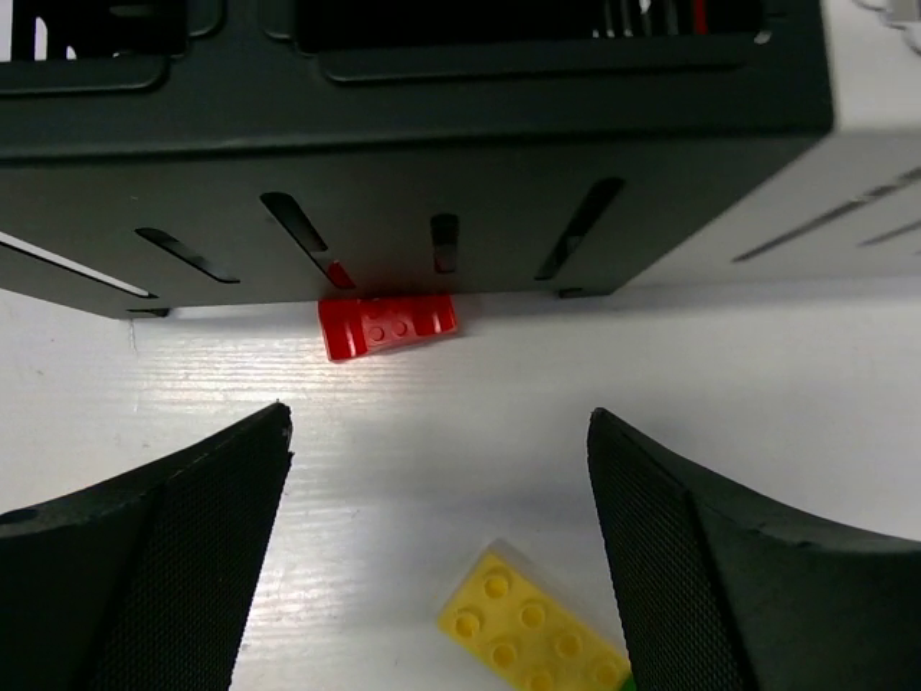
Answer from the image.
Prompt: To bring the yellow lego at (530, 626) to the red lego at (386, 326), should the robot move it toward the left or the right side of the image?
Response: Left

Prompt: In the image, should the red lego at (386, 326) move up or down to reach the yellow lego at (530, 626)?
Response: Down

